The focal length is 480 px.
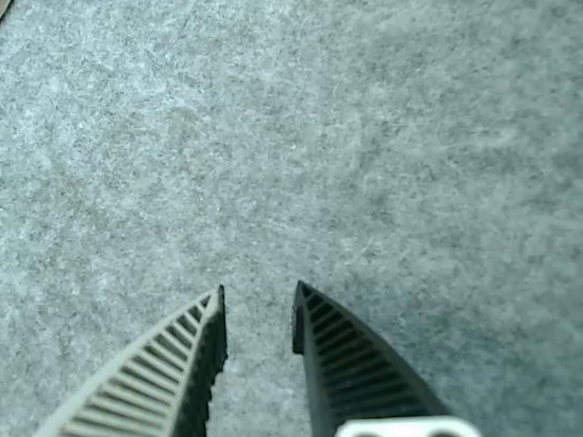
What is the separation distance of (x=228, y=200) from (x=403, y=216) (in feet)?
0.194

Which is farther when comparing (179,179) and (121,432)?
(179,179)

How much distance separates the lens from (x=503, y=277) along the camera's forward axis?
5.43 inches

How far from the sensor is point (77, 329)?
171 millimetres

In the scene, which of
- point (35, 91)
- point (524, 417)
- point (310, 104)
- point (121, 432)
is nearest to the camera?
point (121, 432)

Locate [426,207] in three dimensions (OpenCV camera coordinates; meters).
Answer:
(0.041, -0.003, 0.147)

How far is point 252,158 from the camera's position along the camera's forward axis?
0.542 ft

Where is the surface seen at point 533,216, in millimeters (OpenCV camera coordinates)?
(69, -1, 139)

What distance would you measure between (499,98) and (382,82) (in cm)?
3.6

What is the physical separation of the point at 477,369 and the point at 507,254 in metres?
0.033

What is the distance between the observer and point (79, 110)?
0.614 feet

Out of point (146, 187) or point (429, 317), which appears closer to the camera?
point (429, 317)

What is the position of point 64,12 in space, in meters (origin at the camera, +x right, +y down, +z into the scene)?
(-0.095, -0.086, 0.198)

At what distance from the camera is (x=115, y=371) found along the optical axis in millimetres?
92

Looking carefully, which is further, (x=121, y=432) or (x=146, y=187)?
(x=146, y=187)

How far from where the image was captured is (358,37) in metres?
0.164

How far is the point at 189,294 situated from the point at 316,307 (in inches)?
2.38

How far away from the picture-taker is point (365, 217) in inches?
5.95

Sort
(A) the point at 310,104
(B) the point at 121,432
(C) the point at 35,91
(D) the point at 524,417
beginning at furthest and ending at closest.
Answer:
(C) the point at 35,91, (A) the point at 310,104, (D) the point at 524,417, (B) the point at 121,432

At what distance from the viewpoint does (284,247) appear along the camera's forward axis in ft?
0.513

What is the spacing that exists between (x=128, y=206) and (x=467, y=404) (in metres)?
0.129

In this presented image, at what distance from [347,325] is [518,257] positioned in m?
0.060

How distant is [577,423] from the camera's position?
0.417 feet
